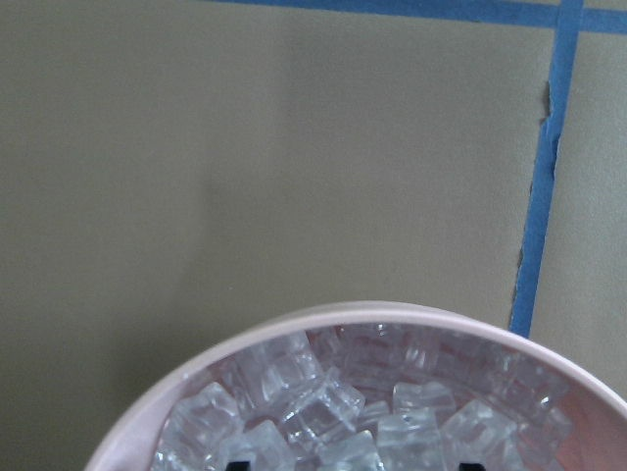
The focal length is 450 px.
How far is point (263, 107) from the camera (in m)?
0.217
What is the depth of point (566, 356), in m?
0.223
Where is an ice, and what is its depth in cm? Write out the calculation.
Location: (408, 437)
Opposite edges: (377, 447), (440, 438)
Apparent span = sqrt((440 - 377)^2 + (447 - 438)^2) = 64 px
Physical span ≈ 2.3 cm
Depth = focal length * physical span / apparent span = 450 * 2.3 / 64 = 16.2 cm
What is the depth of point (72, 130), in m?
0.224
